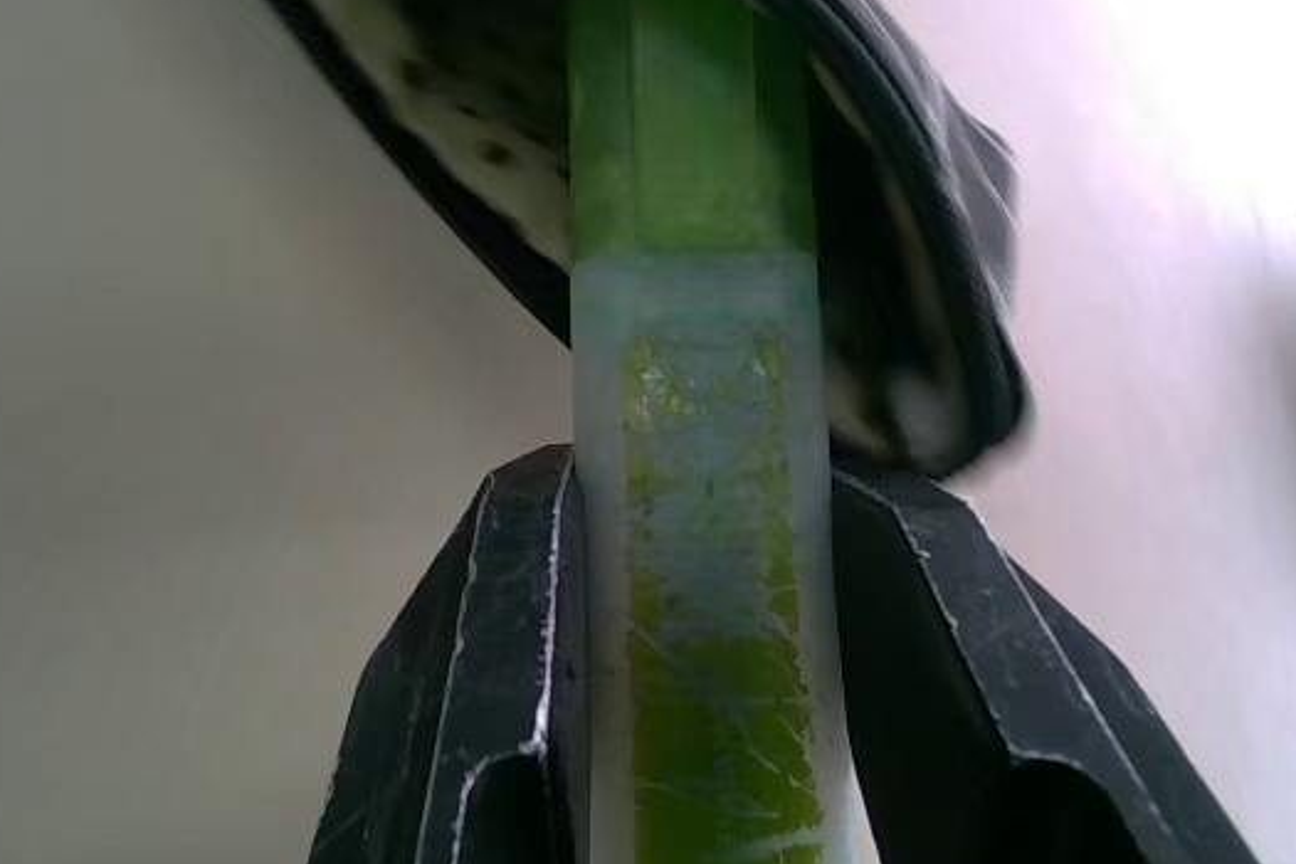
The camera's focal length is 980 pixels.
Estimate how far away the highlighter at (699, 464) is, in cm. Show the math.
Physical span ≈ 2.2 cm
Edge pixels: (576, 469), (828, 460)
Span in pixels = √((828 - 576)² + (469 - 460)²) = 252 px
Distance = focal length × physical span / span in pixels = 980 × 2.2 / 252 = 8.6 cm
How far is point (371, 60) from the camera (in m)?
0.11
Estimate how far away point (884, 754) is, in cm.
7.6
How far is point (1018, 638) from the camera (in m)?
0.07
